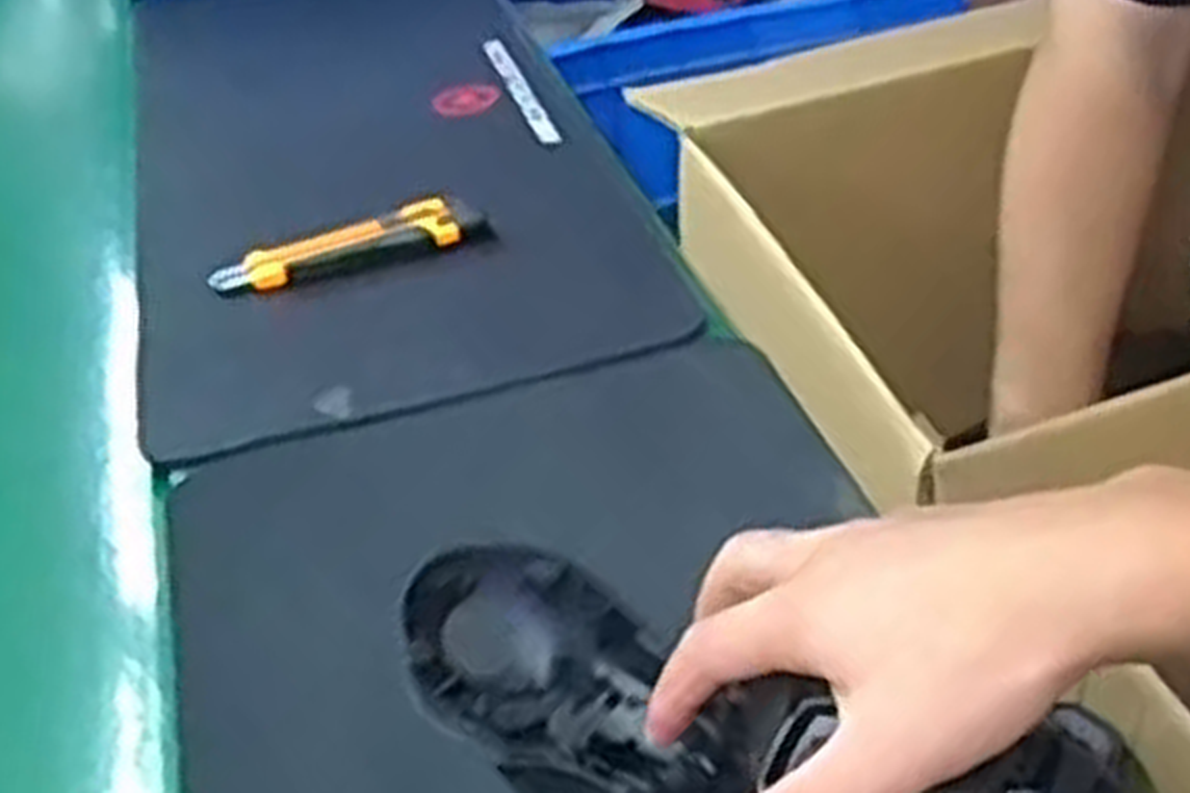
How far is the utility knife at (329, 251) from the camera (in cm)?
94.1
